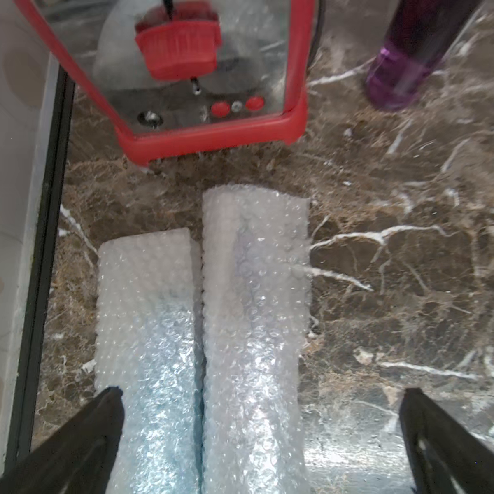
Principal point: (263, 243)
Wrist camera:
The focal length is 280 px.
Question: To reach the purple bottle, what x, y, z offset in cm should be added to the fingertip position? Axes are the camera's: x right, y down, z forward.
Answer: (11.5, -19.5, 9.6)

